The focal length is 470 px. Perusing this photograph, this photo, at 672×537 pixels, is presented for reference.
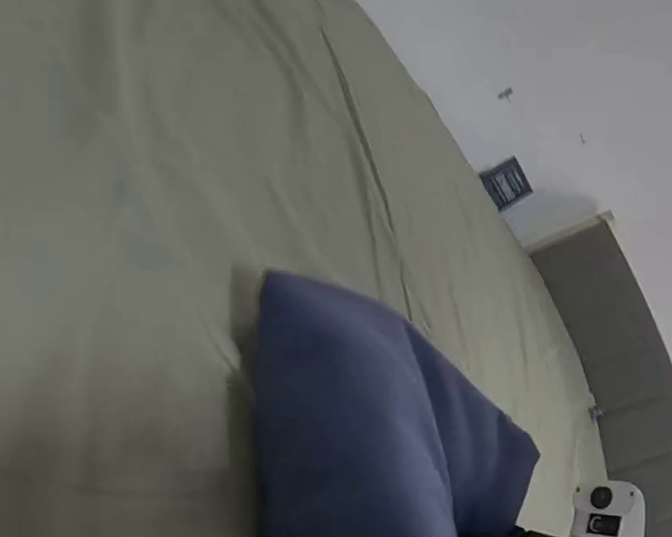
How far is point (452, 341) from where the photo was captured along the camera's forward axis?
1.182 feet

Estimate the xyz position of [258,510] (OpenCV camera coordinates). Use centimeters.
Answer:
(-2.3, 7.0, 12.4)

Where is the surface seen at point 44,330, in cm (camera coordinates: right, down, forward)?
(-6.7, 1.1, 9.5)

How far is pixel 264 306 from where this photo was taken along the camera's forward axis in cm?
16.1

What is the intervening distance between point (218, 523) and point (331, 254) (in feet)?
0.49

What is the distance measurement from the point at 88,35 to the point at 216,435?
148 mm

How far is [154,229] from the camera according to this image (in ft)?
0.46

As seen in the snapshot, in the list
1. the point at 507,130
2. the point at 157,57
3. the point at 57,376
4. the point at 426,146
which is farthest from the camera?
the point at 507,130

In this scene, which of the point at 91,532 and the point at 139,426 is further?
the point at 139,426

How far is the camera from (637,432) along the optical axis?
1.04 m

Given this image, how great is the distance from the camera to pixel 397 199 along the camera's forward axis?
1.239ft

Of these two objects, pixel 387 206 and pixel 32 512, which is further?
pixel 387 206

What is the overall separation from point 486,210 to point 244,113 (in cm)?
78.3

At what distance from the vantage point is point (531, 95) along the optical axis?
3.839 feet

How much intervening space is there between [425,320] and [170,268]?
0.709 feet

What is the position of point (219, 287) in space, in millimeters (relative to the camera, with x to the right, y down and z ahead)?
(-39, 5, 155)

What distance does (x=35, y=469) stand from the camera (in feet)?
0.26

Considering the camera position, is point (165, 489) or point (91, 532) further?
point (165, 489)

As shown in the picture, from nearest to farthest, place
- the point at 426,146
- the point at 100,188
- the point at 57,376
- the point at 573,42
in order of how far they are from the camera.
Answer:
the point at 57,376 < the point at 100,188 < the point at 426,146 < the point at 573,42

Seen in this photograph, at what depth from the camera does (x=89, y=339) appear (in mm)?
104

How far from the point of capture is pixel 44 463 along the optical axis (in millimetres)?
80

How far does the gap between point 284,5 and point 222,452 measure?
0.36 metres

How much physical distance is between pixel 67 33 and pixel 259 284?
0.12 metres
